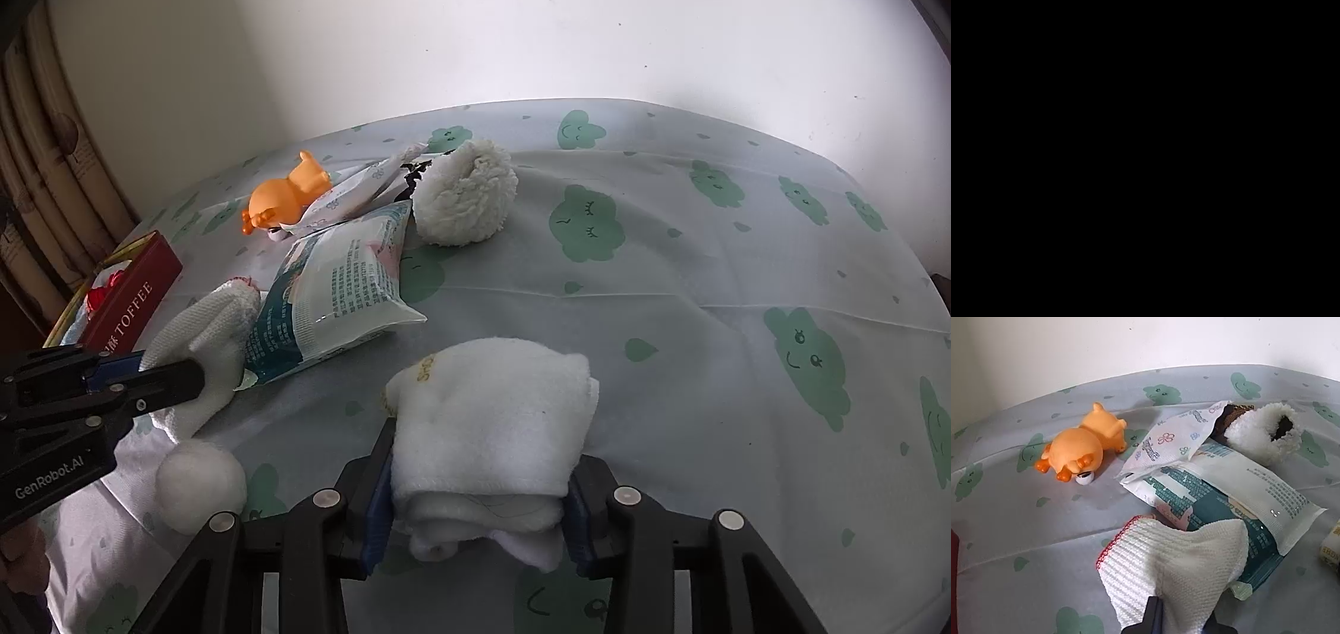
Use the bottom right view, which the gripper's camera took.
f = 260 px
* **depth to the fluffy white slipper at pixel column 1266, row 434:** 0.194 meters
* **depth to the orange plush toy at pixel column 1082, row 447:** 0.211 meters
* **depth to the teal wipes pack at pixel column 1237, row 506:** 0.149 meters
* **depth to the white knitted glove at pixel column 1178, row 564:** 0.114 meters
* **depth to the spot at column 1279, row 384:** 0.355 meters
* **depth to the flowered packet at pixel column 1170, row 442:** 0.196 meters
